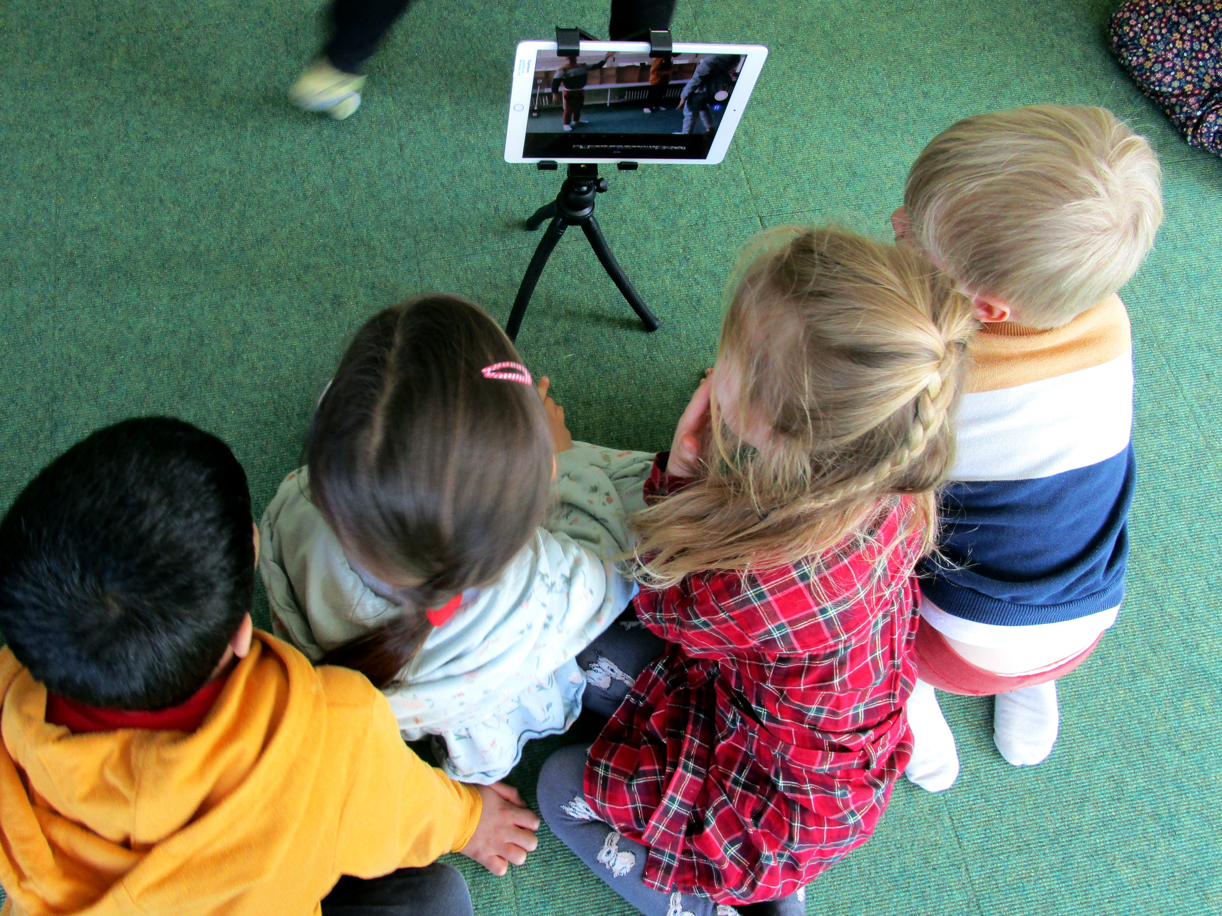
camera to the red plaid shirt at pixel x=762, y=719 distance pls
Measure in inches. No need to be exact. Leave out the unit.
33

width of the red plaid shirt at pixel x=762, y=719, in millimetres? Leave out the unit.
281

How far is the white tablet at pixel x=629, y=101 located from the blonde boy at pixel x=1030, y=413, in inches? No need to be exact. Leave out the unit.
17

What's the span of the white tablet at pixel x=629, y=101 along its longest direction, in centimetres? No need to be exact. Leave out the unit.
22

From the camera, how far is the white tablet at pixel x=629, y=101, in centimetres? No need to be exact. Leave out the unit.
87

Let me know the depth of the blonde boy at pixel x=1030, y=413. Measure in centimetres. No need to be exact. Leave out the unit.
79

